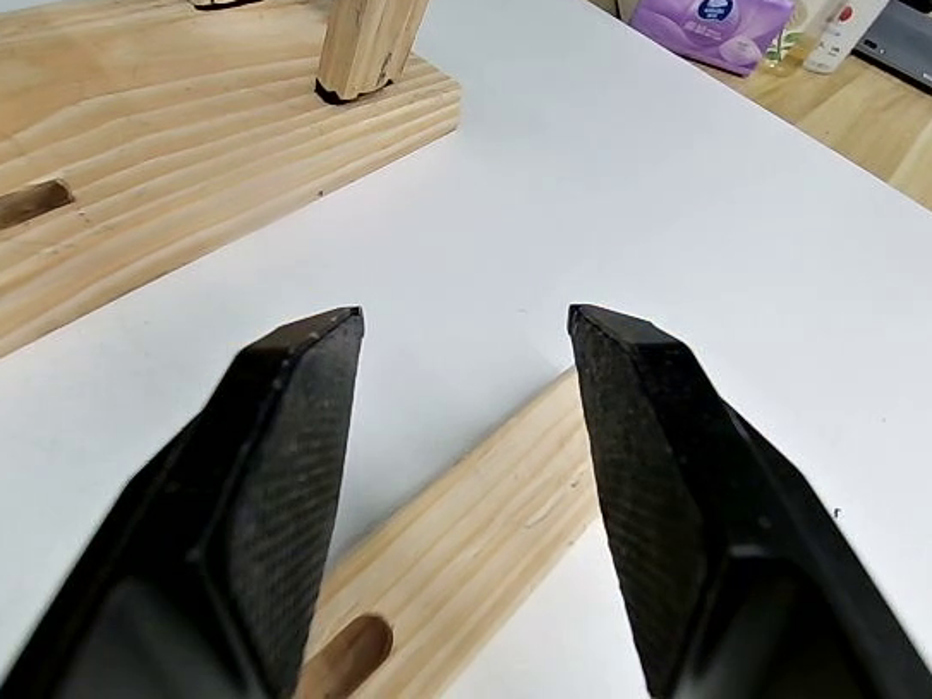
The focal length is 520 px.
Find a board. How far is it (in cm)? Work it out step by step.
Position in the image: (424, 591)
Edges: (407, 505), (513, 610)
Span in pixels = √((513 − 407)² + (610 − 505)²) = 149 px
Real span ≈ 3.7 cm
Distance from the camera = focal length × real span ÷ span in pixels = 520 × 3.7 ÷ 149 = 12.9 cm
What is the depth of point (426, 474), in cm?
16.0
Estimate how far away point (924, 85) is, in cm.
56.6
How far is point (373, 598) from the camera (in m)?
0.125
